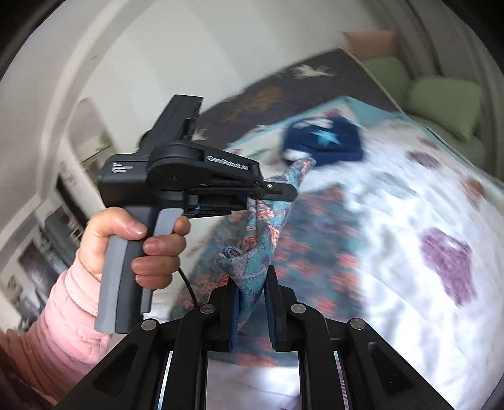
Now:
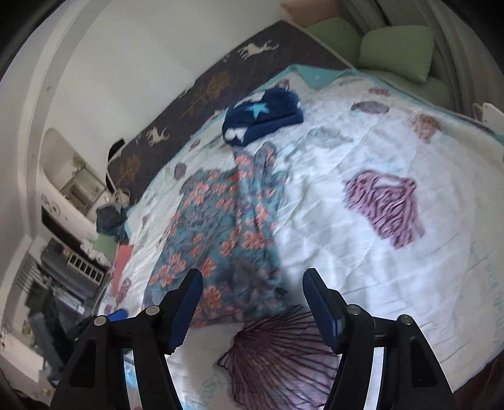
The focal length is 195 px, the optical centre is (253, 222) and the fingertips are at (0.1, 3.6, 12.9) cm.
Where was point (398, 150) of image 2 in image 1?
[455, 213]
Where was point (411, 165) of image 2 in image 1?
[466, 230]
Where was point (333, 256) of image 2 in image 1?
[415, 311]
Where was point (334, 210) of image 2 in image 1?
[414, 266]
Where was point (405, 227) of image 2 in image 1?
[464, 289]
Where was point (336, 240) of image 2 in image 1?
[417, 296]
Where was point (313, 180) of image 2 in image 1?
[393, 231]
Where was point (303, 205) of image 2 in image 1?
[388, 256]
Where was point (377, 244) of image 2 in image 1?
[447, 303]
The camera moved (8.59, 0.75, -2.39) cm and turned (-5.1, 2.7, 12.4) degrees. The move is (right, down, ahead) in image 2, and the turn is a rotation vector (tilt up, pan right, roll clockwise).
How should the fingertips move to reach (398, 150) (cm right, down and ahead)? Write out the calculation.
In image 1: (455, 213)
Lens distortion: too large to triangulate
Depth by eye ≈ 20.6 cm
Right of the camera ≈ 20.7 cm
Down from the camera ≈ -10.2 cm
From the fingertips = (right, down, depth) − fingertips = (20.7, -10.2, 20.6) − (0.1, 3.6, 12.9) = (20.6, -13.8, 7.7) cm
Between the fingers? no
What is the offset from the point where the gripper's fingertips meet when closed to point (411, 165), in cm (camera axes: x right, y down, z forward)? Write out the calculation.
In image 1: (466, 230)
Lens distortion: too large to triangulate
Depth by eye ≈ 17.7 cm
Right of the camera ≈ 19.9 cm
Down from the camera ≈ -7.1 cm
From the fingertips = (right, down, depth) − fingertips = (19.9, -7.1, 17.7) − (0.1, 3.6, 12.9) = (19.8, -10.7, 4.8) cm
Between the fingers? no
